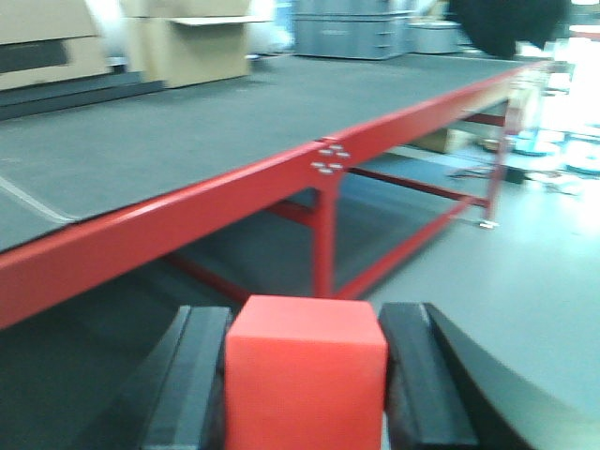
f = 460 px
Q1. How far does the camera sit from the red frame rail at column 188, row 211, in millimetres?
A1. 838 millimeters

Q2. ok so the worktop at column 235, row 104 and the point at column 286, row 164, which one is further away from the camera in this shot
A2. The worktop at column 235, row 104

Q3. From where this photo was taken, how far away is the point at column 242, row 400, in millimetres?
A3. 100 millimeters

